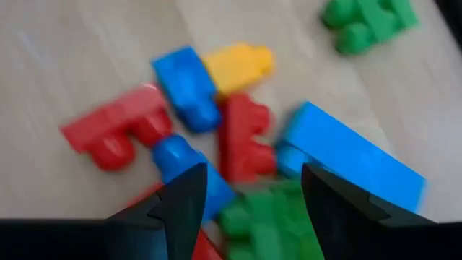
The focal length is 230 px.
If the image is turned a quarter turn clockwise, does the red block at [133, 115] end up higher or lower than the small yellow block at [238, 65]?
a. lower b. higher
Answer:
b. higher
Turned a quarter turn counterclockwise, would the small yellow block at [238, 65] sit above the red block at [133, 115] in the picture?
a. no b. yes
Answer:
b. yes
Suppose the picture is rotated 180 degrees. Which side of the gripper would the small blue block at [185, 80] then be on, left or right?
a. left b. right
Answer:
b. right
